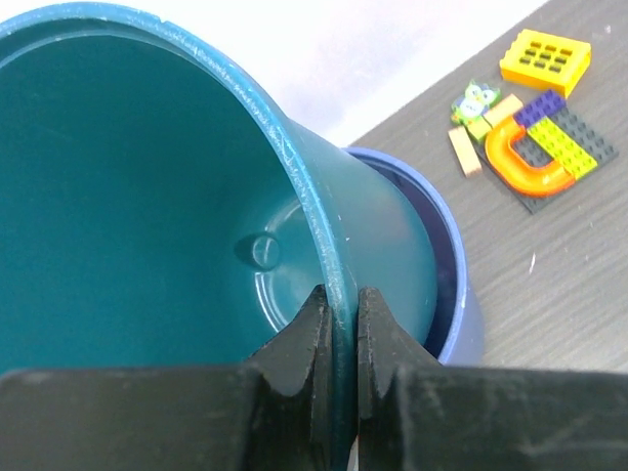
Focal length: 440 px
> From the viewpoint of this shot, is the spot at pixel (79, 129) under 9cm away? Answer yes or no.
No.
